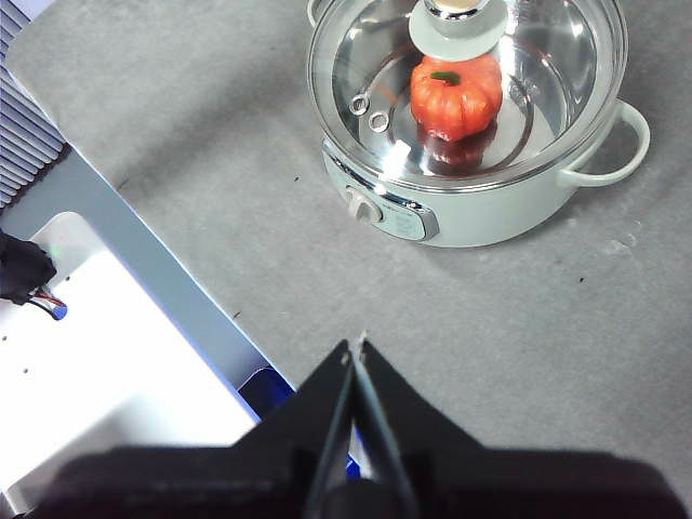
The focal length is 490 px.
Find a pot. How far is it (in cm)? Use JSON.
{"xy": [487, 207], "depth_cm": 36.3}
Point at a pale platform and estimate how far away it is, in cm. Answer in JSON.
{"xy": [98, 358], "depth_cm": 50.4}
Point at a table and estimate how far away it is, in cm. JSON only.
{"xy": [541, 346], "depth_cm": 42.7}
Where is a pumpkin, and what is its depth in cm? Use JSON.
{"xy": [456, 96], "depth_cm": 40.0}
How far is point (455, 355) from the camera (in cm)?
43.9
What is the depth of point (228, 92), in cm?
58.3
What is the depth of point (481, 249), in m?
0.465
